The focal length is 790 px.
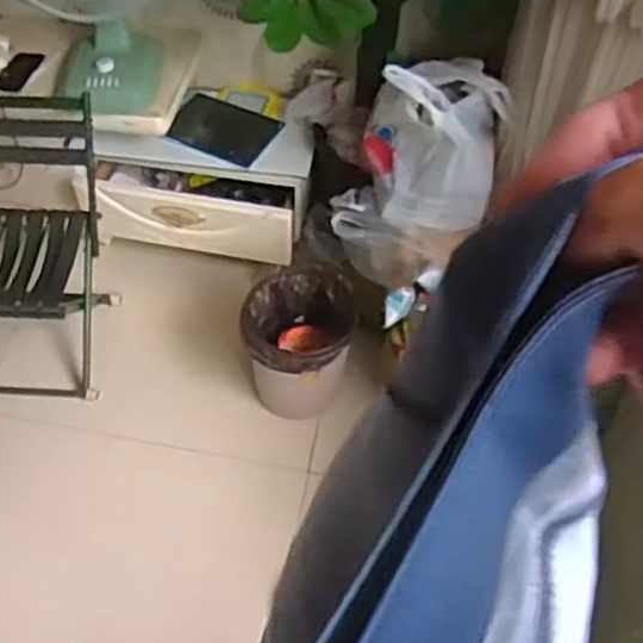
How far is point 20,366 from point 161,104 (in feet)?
2.39

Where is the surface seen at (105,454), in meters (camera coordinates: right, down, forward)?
(-0.507, 0.311, 1.790)

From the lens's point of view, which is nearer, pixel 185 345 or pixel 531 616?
pixel 531 616

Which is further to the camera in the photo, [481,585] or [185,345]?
[185,345]

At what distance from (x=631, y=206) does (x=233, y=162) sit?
78.32 inches

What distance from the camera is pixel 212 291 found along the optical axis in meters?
2.05

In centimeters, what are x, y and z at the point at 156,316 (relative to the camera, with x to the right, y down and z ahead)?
(-42.8, -1.3, 201.0)

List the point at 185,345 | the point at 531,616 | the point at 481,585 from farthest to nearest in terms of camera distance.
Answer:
the point at 185,345
the point at 531,616
the point at 481,585

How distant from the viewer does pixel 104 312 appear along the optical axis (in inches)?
78.05

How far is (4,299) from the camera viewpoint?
1.66 metres

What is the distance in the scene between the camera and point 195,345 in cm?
196.7

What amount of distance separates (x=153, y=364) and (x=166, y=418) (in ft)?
0.49

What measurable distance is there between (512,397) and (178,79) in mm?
1907

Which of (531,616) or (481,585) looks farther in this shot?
(531,616)

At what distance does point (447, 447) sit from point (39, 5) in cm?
203.7

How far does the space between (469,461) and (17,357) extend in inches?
72.23

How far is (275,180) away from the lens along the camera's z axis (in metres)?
2.01

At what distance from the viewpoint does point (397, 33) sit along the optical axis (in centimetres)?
189.4

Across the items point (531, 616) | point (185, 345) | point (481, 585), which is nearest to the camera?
point (481, 585)

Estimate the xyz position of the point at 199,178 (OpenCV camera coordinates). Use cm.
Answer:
(-33.9, -38.9, 216.6)

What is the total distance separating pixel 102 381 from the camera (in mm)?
1886

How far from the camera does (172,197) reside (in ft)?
6.59

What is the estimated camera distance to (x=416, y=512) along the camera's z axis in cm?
22.7
